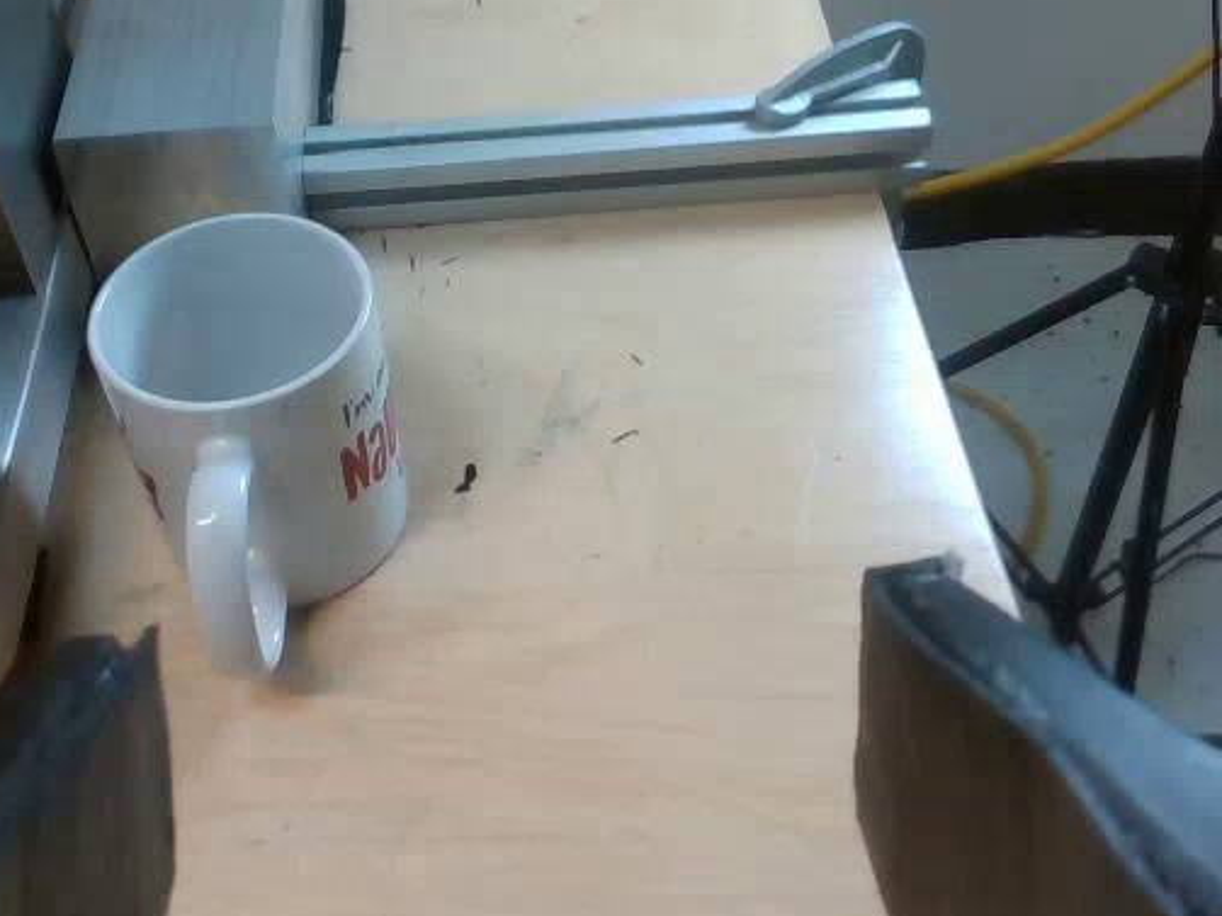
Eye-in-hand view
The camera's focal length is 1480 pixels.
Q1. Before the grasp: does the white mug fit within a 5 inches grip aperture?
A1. yes

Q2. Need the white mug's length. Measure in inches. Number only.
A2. 4.7

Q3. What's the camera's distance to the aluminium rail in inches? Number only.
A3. 22.1

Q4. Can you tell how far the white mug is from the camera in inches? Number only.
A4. 15.8

